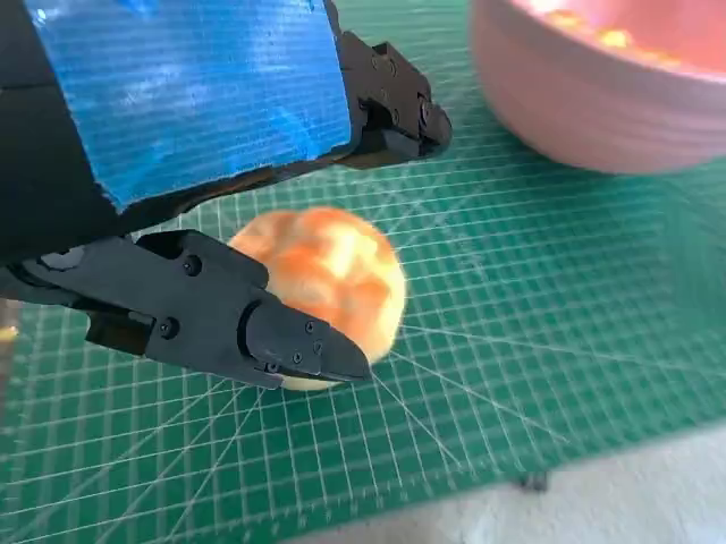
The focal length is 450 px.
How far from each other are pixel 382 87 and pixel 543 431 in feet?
0.481

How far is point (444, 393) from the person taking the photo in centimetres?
18.2

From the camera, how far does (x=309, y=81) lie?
0.071 m

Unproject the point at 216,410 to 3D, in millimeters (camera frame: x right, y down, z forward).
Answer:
(-55, 52, 168)

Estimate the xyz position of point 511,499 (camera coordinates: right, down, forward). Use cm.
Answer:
(5.5, 8.3, 16.2)

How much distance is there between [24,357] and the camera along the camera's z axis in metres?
0.172

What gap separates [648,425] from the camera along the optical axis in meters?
0.183

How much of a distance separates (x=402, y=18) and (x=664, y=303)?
0.273 m

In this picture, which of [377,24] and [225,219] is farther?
[377,24]

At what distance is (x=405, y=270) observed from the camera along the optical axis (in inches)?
8.41

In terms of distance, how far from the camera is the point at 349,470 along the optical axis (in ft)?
0.531

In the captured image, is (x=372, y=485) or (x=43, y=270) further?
(x=372, y=485)

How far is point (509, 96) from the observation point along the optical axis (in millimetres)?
221

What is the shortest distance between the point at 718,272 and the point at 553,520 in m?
0.168

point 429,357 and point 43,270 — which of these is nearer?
point 43,270

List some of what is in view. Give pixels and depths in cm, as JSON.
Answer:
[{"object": "roll", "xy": [330, 285], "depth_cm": 13.8}]

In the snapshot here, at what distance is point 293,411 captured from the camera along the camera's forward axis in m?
0.171

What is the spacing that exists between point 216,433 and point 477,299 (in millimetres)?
126
